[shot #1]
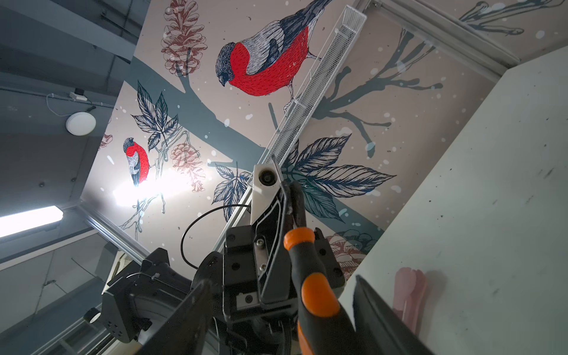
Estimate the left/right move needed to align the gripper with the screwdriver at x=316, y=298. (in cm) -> Around 1.6 centimeters to the right.
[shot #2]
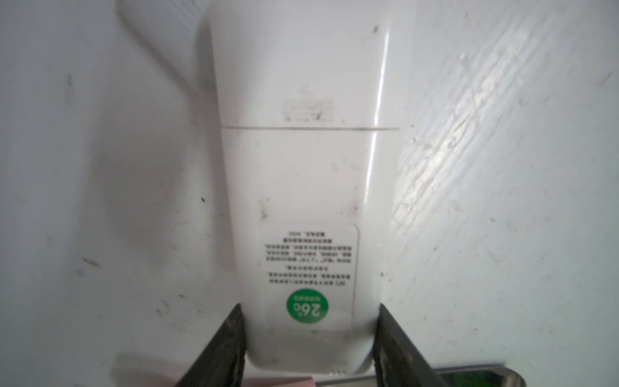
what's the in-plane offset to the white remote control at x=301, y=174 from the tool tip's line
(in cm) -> The move is 0.1 centimeters to the left and 6.1 centimeters up.
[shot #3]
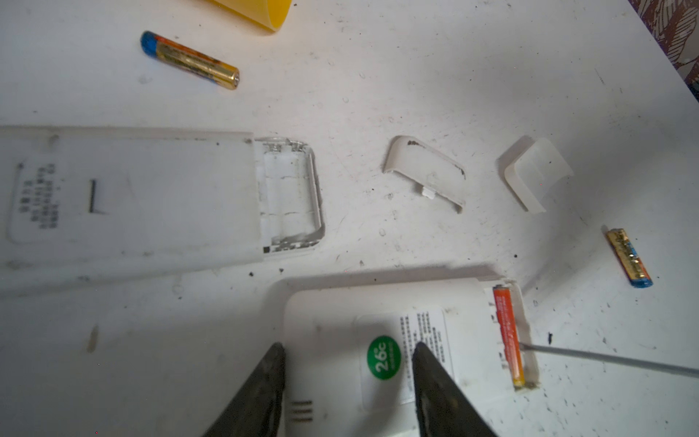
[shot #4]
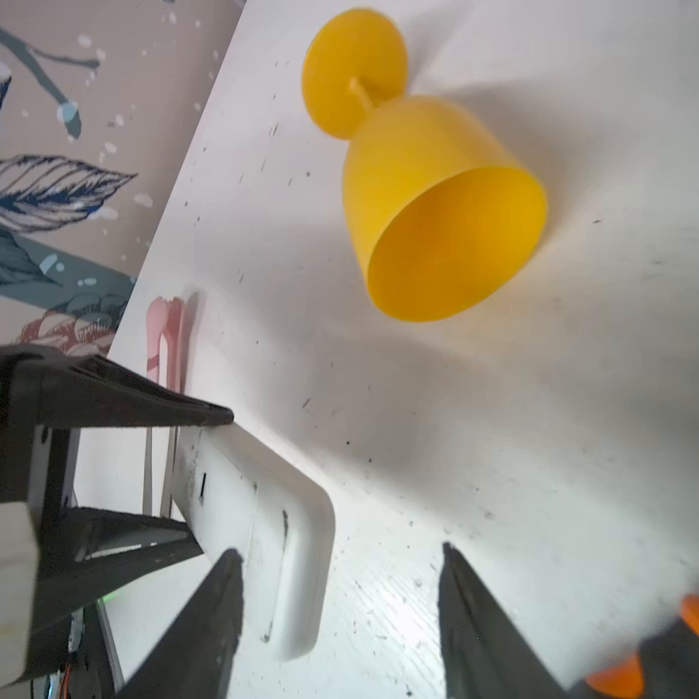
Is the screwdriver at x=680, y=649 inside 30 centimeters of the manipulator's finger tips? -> yes
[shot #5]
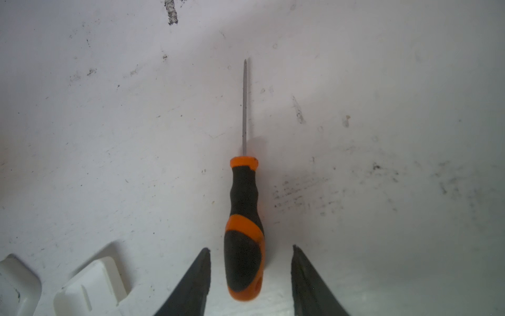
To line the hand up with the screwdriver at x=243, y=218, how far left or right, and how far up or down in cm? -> 0.3 centimeters to the left and 0.7 centimeters up.
